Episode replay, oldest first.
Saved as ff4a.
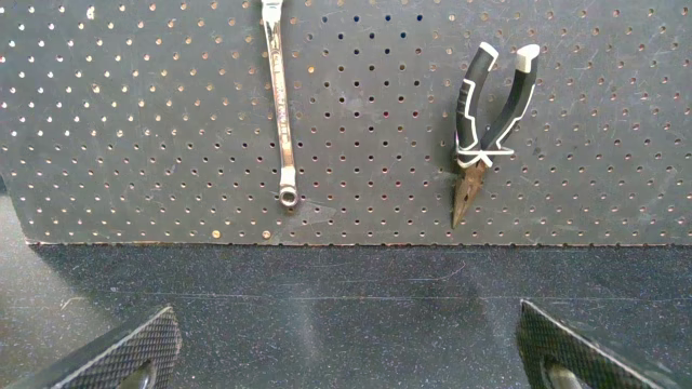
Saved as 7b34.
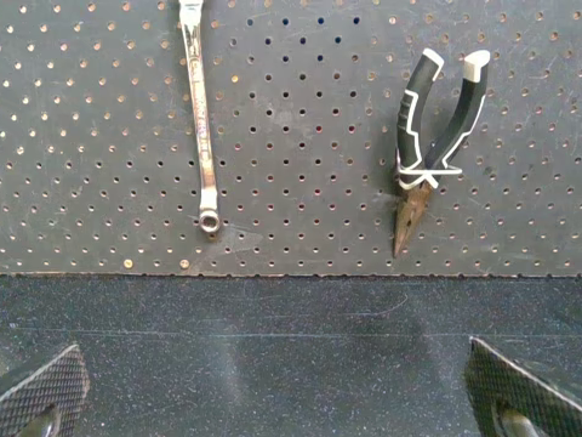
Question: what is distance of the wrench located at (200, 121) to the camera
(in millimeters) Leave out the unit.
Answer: 304

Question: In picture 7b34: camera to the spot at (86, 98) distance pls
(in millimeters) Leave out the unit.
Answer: 302

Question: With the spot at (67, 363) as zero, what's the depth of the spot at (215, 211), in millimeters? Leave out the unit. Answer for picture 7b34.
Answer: 240

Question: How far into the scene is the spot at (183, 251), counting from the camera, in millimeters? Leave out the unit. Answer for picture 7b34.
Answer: 351

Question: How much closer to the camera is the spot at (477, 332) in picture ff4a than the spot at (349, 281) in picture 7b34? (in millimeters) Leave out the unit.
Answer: 91

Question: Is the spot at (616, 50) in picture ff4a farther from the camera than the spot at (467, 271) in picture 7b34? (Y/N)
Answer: N

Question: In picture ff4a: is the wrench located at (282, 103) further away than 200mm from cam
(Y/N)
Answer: Y

